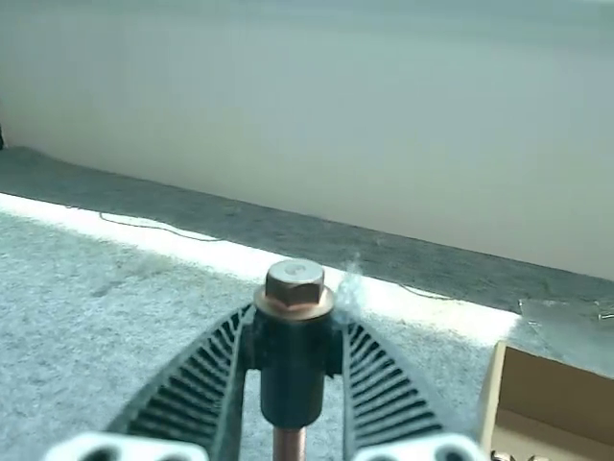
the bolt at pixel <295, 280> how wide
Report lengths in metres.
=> 0.016 m
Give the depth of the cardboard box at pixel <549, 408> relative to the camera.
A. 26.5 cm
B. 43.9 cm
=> A
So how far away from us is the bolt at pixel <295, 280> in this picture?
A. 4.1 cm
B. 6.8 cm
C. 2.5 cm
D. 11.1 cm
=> D
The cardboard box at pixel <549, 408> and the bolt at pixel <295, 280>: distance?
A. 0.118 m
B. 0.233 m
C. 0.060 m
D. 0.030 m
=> B
